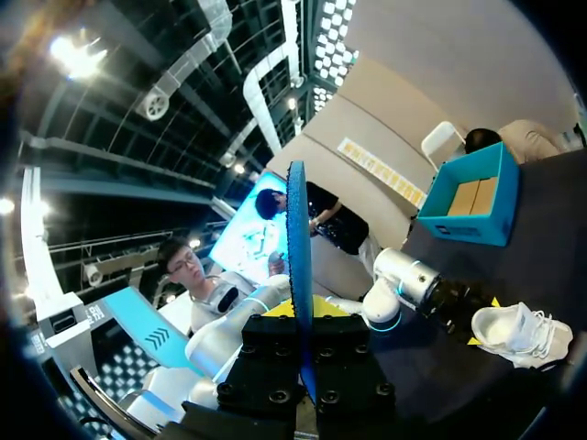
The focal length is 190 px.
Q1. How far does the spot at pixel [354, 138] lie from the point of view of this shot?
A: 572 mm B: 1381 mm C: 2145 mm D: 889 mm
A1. C: 2145 mm

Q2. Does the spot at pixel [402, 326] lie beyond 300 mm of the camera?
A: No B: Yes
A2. B: Yes

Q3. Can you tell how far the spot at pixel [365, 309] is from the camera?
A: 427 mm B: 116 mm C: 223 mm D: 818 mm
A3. A: 427 mm

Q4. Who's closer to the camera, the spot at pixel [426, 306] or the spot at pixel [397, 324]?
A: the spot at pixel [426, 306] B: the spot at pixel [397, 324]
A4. A: the spot at pixel [426, 306]

